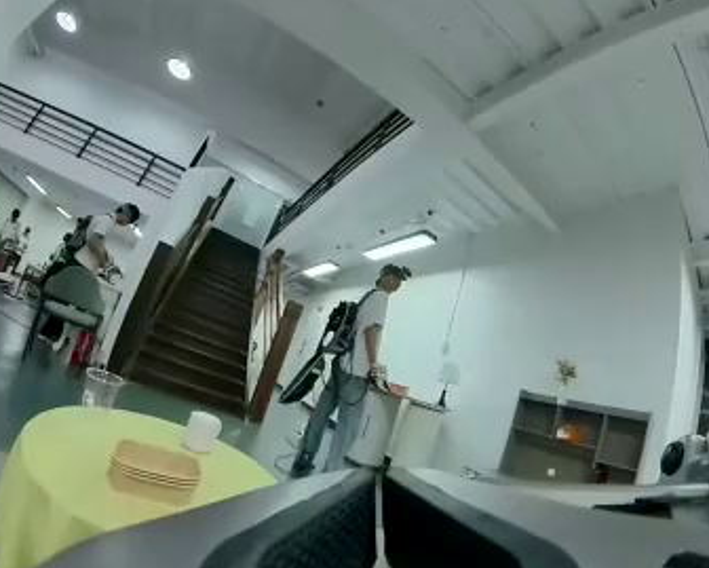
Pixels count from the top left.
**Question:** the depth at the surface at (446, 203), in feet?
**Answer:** 9.7

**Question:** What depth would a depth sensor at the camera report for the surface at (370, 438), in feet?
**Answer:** 8.7

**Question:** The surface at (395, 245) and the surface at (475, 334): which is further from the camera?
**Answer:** surface at (395, 245)

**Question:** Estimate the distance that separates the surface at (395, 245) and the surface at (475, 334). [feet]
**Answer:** 4.1

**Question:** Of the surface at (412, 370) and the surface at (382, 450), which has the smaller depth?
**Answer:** surface at (382, 450)

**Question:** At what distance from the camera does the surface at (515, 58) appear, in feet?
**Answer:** 4.7

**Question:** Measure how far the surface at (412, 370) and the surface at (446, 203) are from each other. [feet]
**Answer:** 5.6

